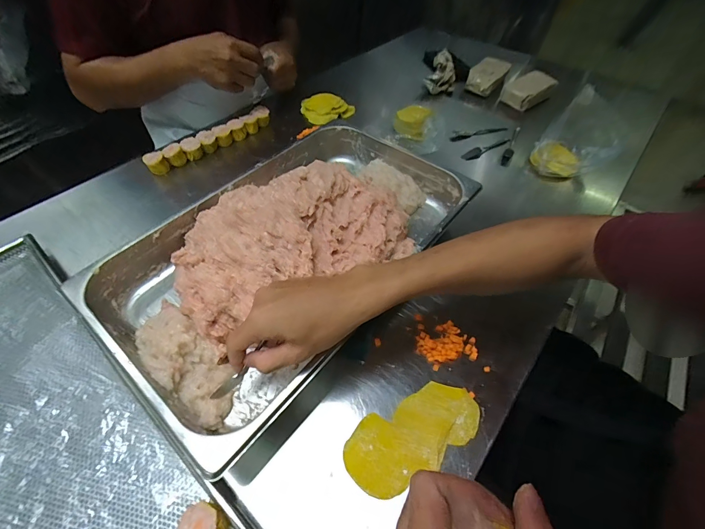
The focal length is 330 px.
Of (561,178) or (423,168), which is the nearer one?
(423,168)

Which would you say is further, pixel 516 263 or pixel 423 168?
pixel 423 168

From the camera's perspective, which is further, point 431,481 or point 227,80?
point 227,80

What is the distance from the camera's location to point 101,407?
38.5cm

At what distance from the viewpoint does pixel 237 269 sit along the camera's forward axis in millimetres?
417

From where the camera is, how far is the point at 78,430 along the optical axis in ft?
1.223

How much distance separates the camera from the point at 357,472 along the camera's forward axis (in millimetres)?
356

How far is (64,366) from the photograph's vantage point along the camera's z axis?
41.2 centimetres

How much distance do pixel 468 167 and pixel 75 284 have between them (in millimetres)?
716

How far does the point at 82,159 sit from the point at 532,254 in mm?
1390

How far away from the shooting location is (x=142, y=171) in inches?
26.81

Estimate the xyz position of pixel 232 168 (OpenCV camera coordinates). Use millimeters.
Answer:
(-258, -207, 719)

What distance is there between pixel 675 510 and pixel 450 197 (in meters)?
0.470

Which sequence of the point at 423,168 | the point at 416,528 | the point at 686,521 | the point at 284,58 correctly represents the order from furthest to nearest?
the point at 284,58 → the point at 423,168 → the point at 686,521 → the point at 416,528

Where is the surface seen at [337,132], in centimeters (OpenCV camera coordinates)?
(-3.1, -26.9, 68.2)

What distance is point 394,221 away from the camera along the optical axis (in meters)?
0.520

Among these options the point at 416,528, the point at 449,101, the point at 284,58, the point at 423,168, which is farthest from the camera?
the point at 449,101

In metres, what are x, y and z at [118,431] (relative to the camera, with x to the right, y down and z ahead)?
(-0.260, 0.185, 0.371)

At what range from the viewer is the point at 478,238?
36.0 cm

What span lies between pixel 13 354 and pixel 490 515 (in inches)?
21.97

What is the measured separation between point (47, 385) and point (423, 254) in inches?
18.54

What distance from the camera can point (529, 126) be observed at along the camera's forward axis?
0.928 metres

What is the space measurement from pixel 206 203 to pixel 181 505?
0.388 metres
